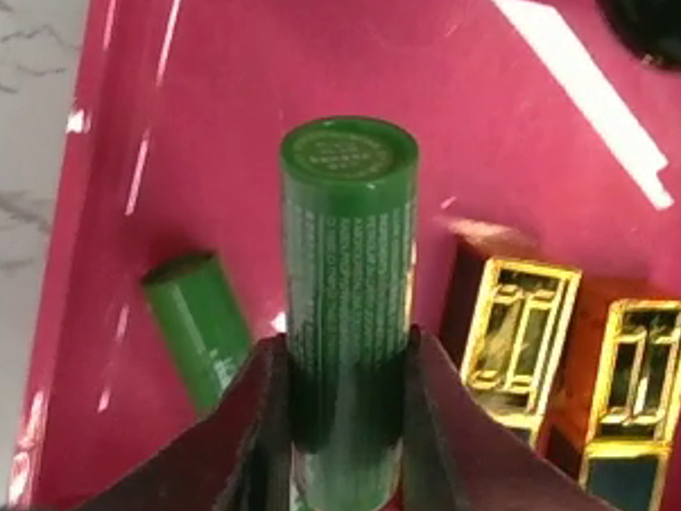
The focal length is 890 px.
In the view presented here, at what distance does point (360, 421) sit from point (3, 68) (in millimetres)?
167

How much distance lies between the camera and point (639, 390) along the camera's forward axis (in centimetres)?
21.1

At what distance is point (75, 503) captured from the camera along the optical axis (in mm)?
208

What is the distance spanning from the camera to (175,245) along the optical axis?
0.204 meters

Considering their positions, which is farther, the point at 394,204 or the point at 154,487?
the point at 394,204

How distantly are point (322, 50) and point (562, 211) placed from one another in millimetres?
71

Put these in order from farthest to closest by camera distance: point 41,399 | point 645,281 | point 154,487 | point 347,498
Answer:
point 645,281, point 41,399, point 347,498, point 154,487

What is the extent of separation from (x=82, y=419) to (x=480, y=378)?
0.092 m

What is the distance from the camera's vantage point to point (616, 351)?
0.681ft

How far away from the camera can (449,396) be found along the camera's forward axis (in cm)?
11.5

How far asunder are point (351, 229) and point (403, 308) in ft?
0.061

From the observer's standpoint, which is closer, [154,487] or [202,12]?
[154,487]

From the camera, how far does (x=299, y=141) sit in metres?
0.121

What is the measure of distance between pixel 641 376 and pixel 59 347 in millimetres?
132

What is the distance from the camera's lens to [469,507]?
3.10 inches

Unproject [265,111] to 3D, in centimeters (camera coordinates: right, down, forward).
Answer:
(-1.7, -3.2, 20.1)

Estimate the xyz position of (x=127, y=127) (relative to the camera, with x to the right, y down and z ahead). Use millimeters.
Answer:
(-45, -27, 190)

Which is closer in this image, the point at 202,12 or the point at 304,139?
the point at 304,139

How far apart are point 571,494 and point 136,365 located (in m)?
0.143

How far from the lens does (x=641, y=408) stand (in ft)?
0.695

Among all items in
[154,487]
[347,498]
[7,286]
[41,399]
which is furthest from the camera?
[7,286]

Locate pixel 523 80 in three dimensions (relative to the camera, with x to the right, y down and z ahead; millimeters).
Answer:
(43, -41, 208)

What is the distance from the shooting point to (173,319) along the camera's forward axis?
191 millimetres
